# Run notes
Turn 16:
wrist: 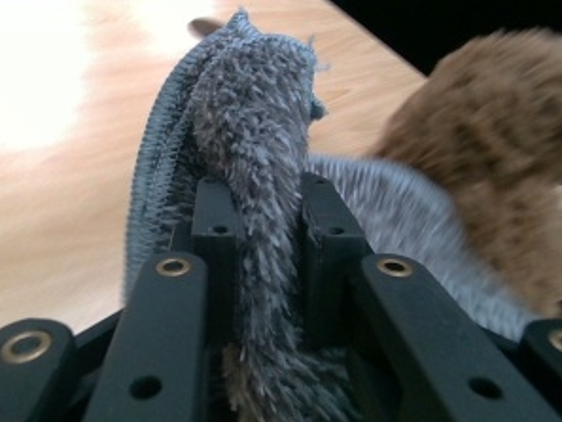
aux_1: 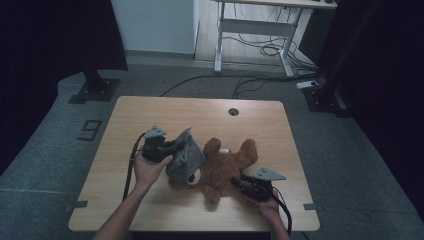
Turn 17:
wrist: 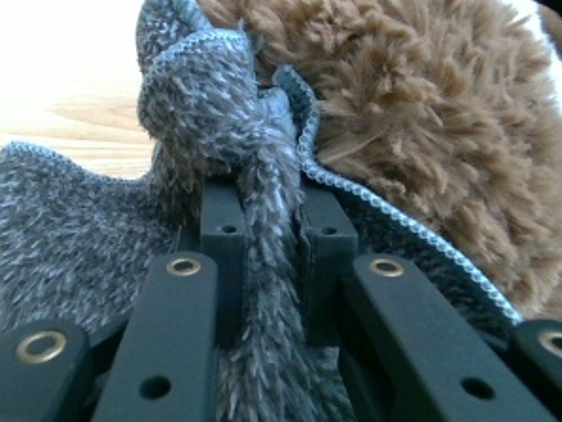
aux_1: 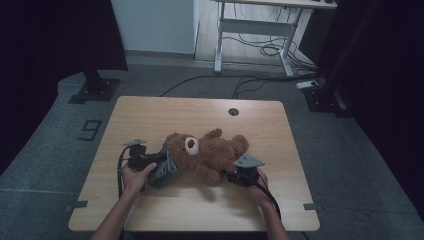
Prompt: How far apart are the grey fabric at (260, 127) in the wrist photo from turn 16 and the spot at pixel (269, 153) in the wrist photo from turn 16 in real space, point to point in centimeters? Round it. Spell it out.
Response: One centimetre

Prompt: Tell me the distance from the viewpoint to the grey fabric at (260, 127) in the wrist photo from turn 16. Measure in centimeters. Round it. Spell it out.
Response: Eleven centimetres

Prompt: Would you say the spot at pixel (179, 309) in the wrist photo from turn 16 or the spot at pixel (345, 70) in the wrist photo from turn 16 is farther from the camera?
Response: The spot at pixel (345, 70) in the wrist photo from turn 16

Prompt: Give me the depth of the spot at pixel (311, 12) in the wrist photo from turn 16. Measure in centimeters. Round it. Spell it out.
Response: Fifty-eight centimetres

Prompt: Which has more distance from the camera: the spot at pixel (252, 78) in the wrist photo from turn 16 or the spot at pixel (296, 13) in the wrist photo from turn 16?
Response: The spot at pixel (296, 13) in the wrist photo from turn 16

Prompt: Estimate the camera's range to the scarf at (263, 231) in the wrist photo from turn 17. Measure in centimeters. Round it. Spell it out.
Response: Nine centimetres

